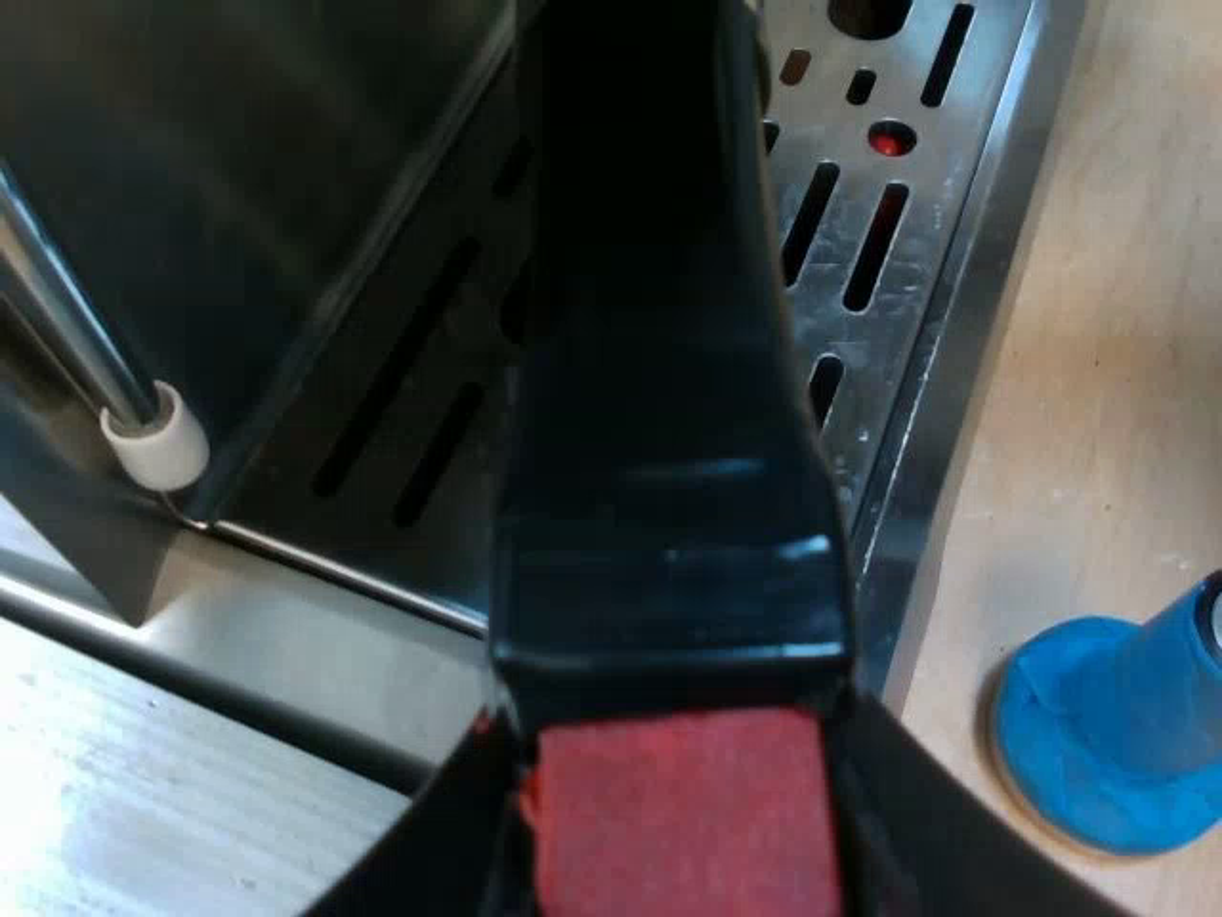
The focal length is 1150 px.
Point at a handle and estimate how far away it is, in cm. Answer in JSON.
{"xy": [650, 383], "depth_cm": 8.9}
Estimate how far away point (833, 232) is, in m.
0.248
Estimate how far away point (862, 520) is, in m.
0.216
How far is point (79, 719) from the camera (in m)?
0.197
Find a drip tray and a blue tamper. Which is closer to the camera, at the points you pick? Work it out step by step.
Drip tray: pixel (898, 211), depth ≈ 25.3 cm
Blue tamper: pixel (1117, 734), depth ≈ 22.5 cm
Comparison: 22.5 < 25.3
Answer: blue tamper
